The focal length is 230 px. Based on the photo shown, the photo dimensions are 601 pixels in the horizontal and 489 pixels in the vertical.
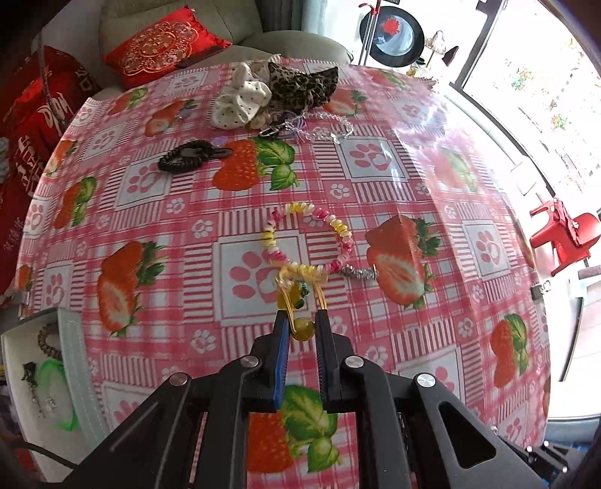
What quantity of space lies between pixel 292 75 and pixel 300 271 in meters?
0.26

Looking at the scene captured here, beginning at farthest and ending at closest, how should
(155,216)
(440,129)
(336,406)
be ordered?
(440,129) > (155,216) > (336,406)

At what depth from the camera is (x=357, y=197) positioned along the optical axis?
0.705 feet

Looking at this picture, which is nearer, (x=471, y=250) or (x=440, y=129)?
(x=471, y=250)

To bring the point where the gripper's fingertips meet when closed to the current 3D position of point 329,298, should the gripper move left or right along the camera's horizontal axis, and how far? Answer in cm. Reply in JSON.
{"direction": "right", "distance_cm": 2.0}

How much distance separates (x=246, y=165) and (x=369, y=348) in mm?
204

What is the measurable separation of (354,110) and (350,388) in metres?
0.33

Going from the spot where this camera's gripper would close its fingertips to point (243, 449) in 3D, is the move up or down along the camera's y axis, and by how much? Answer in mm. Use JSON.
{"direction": "down", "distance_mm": 18}

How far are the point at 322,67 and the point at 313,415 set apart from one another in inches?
20.06

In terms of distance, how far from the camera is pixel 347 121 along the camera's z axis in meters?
0.26

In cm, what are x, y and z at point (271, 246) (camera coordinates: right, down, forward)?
(-2.5, -0.9, 18.4)

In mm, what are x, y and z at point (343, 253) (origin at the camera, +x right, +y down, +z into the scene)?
(32, -3, 184)

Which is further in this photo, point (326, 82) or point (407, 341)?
point (326, 82)

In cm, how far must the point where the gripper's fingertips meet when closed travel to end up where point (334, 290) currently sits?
5.5

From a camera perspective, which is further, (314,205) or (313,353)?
(314,205)

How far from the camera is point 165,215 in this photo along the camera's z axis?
0.19 meters

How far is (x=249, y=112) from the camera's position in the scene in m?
0.23

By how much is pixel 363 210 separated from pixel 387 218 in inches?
1.00

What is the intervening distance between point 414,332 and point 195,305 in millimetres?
178

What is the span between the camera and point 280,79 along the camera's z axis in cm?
23.1

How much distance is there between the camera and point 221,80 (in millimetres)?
291

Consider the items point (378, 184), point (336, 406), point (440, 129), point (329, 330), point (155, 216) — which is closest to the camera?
point (336, 406)

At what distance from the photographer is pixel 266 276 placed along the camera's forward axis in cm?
17.8

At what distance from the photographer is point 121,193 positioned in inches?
7.74

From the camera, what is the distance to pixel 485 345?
16.8cm

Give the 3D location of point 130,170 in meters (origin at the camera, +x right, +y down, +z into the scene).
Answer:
(-0.210, -0.104, 0.209)

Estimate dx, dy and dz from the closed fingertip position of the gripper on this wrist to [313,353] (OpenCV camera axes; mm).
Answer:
(8, 36, 30)
